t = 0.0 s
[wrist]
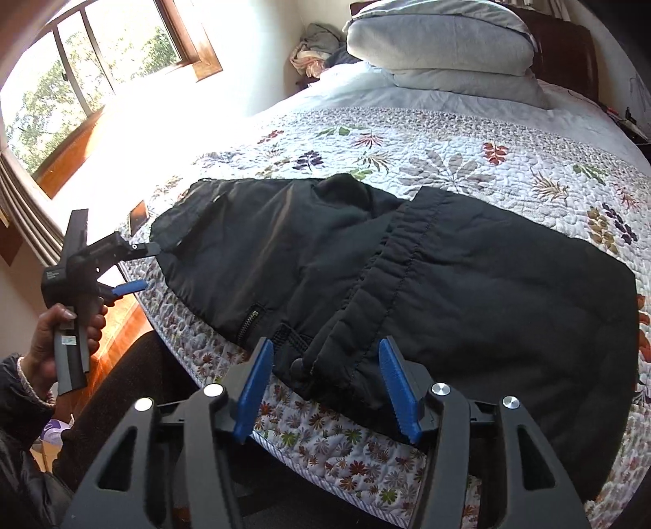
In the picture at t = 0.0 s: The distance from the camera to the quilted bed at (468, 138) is 42 cm.
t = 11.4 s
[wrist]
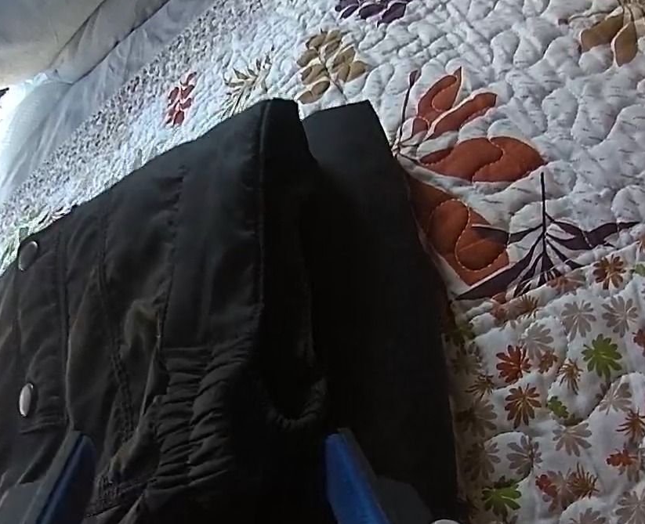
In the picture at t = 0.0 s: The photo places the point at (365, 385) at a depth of 14 cm.
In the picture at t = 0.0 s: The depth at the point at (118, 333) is 104 cm.
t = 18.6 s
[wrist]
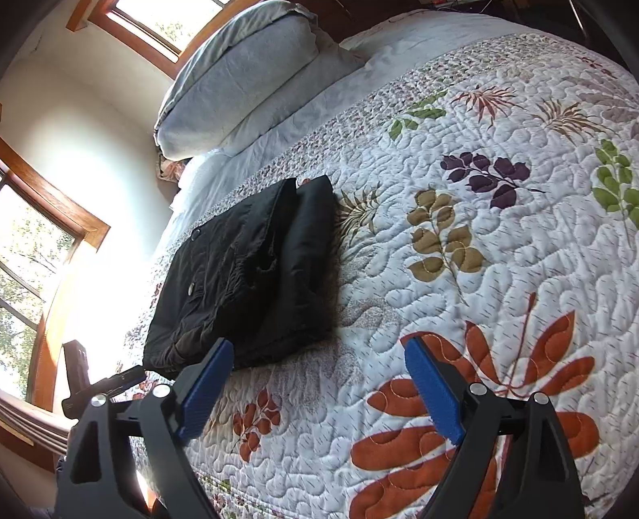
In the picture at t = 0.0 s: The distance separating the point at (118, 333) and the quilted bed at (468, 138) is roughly 175 cm.
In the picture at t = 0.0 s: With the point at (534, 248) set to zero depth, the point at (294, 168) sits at 32 cm.
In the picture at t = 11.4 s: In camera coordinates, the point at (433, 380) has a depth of 16 cm.
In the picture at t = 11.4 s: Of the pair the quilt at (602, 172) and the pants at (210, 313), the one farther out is the quilt.
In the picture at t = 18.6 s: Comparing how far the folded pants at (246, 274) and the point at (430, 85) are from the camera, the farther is the point at (430, 85).
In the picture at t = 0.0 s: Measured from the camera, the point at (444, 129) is 47 cm away.
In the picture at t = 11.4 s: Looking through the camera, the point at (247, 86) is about 41 cm away.
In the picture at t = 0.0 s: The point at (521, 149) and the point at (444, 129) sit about 20 cm from each other.
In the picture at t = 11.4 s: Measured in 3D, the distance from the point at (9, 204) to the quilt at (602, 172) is 98 cm.
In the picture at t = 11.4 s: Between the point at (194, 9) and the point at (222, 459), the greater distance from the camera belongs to the point at (194, 9).
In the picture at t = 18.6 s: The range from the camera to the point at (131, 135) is 150 cm.
